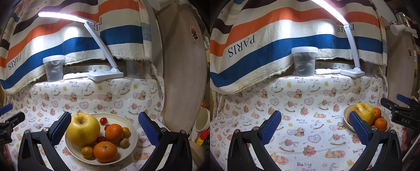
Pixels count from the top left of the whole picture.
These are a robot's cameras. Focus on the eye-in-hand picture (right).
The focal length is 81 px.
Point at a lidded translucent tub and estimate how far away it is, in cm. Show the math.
Position in the image: (304, 61)
Endpoints: (293, 61), (315, 61)
Span in the image = 315 - 293 = 22 px
True span ≈ 8.0 cm
Depth = focal length × true span / span in the image = 81 × 8.0 / 22 = 29.5 cm
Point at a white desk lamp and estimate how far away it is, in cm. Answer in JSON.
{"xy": [352, 72], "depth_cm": 30.2}
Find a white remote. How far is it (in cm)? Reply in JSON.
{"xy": [326, 71], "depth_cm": 33.6}
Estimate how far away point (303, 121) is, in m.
0.263
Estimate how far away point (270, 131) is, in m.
0.067
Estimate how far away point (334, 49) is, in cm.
32.6
